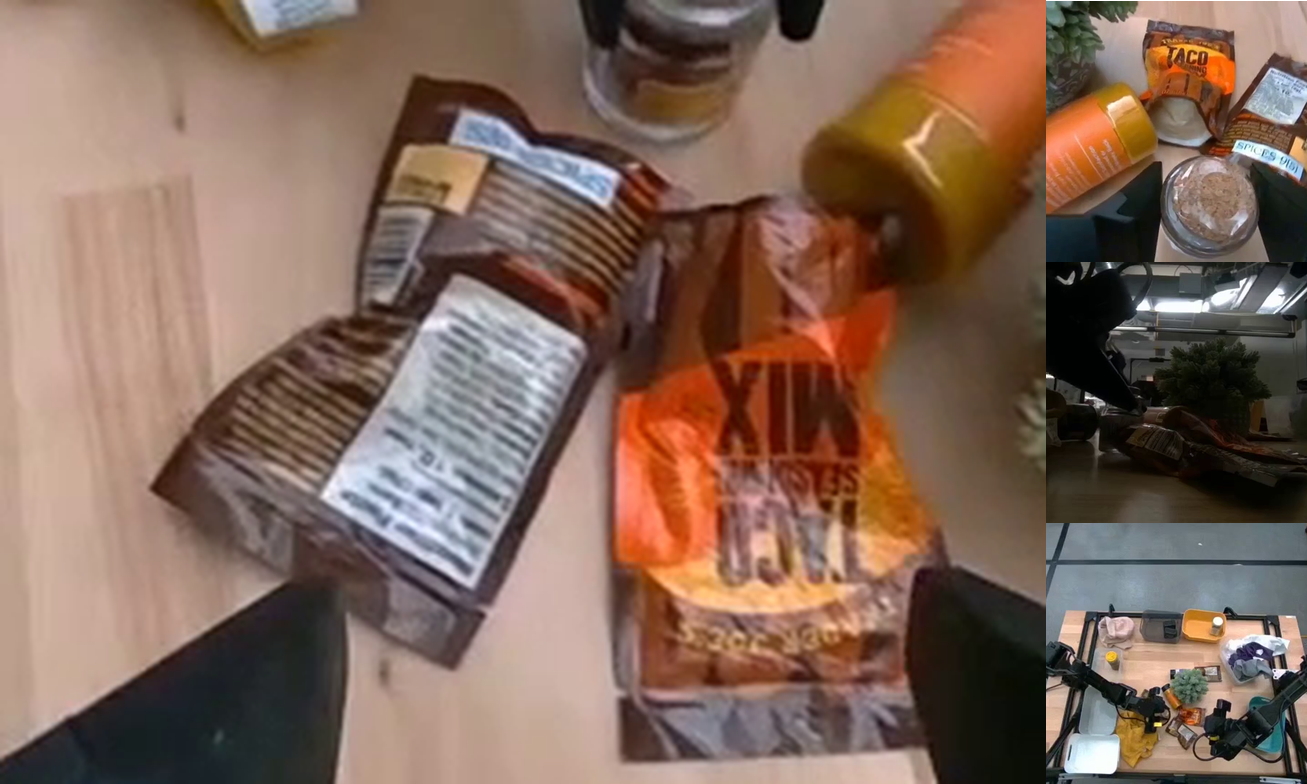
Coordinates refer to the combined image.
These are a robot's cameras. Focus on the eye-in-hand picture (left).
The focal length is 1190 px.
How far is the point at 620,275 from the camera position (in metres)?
0.277

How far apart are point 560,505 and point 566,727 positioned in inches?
1.97

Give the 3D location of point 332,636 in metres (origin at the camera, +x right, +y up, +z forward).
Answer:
(-0.015, -0.020, 0.097)

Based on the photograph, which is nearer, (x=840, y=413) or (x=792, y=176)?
(x=840, y=413)

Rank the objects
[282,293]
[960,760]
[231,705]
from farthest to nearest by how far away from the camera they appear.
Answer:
[282,293] → [960,760] → [231,705]

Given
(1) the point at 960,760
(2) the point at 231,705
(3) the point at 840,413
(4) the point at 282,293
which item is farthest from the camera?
(4) the point at 282,293

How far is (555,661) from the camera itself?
26.6 cm

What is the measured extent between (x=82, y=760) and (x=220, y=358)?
0.725ft

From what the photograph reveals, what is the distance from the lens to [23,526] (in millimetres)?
270

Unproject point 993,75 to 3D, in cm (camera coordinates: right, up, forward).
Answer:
(10.2, 6.9, 26.2)

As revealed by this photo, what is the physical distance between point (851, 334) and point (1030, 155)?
0.055m

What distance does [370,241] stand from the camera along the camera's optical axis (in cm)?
27.6

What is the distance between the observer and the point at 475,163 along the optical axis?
0.270 metres

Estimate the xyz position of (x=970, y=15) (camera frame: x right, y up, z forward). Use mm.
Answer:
(102, 85, 274)

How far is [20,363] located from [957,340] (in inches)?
8.85

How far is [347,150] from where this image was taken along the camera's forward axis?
0.299 meters

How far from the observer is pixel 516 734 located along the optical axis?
0.261m

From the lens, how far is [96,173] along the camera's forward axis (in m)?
0.295

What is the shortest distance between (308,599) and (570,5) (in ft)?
0.814

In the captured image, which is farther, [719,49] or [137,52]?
[137,52]

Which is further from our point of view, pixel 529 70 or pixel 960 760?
pixel 529 70

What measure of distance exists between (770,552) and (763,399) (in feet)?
0.114

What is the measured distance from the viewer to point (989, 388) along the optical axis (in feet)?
0.947
